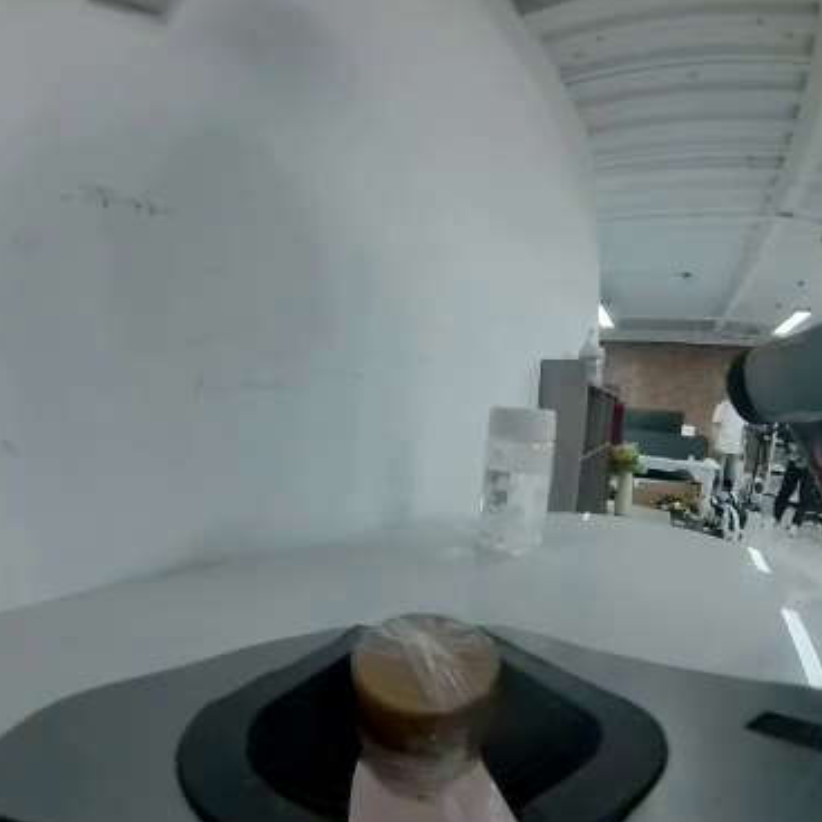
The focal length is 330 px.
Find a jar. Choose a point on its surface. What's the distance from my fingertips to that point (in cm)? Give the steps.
Where the fingertips would meet: at (440, 610), depth ≈ 11.0 cm
Jar: at (517, 479), depth ≈ 30.9 cm
Forward = object depth - fingertip depth = 30.9 - 11.0 = 19.9 cm
Right of the fingertips ≈ 8.7 cm
Down from the fingertips ≈ -3.2 cm
Distance = √(forward² + right² + down²) = √(19.9² + 8.7² + (-3.2)²) = 22.0 cm
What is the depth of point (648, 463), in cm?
317.6
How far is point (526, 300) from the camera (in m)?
0.798
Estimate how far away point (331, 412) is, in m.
0.384
